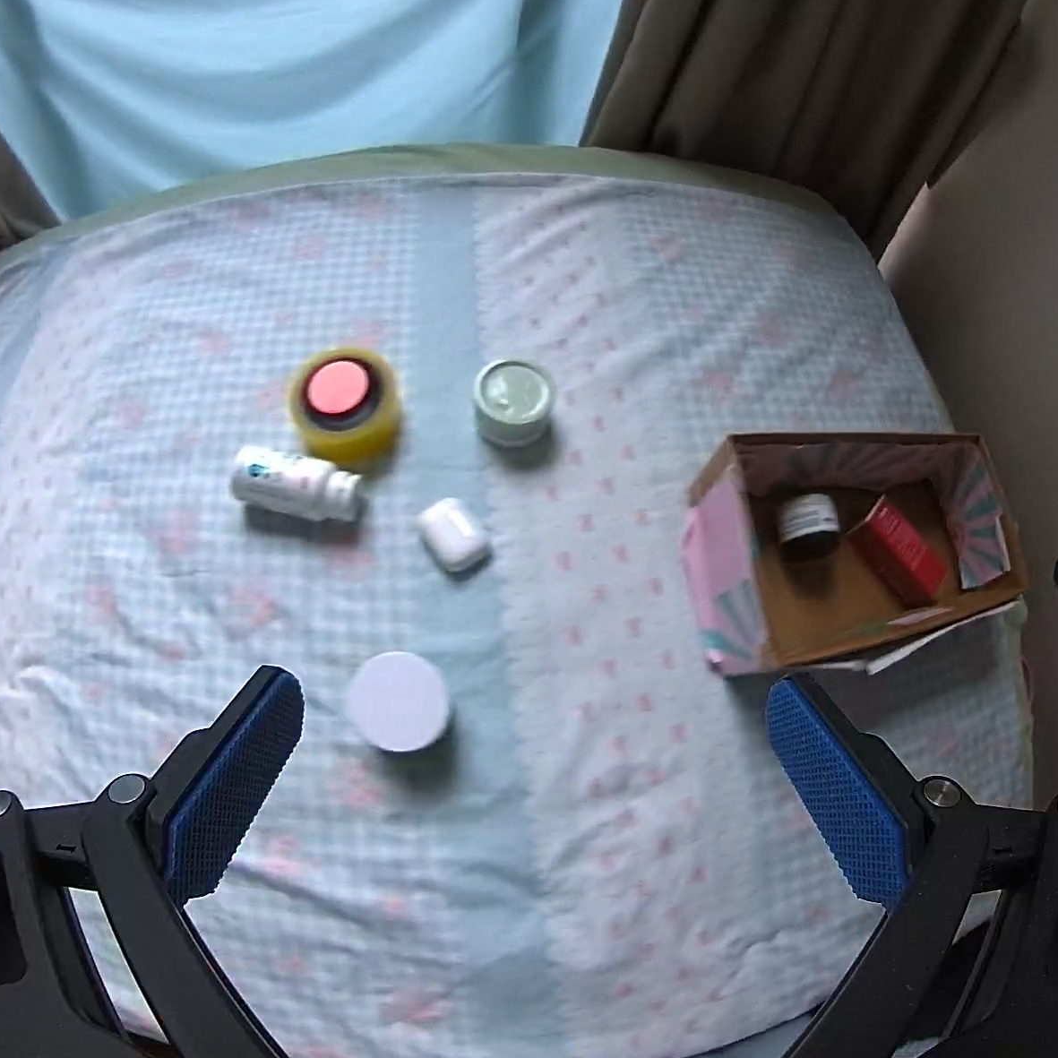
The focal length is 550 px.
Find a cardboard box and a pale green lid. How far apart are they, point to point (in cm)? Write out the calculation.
Cardboard box: pixel (727, 520), depth ≈ 37.7 cm
Pale green lid: pixel (514, 395), depth ≈ 45.2 cm
Gap in the image plane ≈ 18.8 cm
Depth gap = 45.2 - 37.7 = 7.5 cm
Distance = sqrt(gap in the image plane^2 + depth gap^2) = sqrt(18.8^2 + 7.5^2) = 20.2 cm
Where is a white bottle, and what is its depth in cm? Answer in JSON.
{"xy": [310, 488], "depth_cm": 41.0}
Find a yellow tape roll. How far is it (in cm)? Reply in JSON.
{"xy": [339, 439], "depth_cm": 42.6}
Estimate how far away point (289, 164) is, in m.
0.583
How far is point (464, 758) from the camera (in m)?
0.378
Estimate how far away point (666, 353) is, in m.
0.519
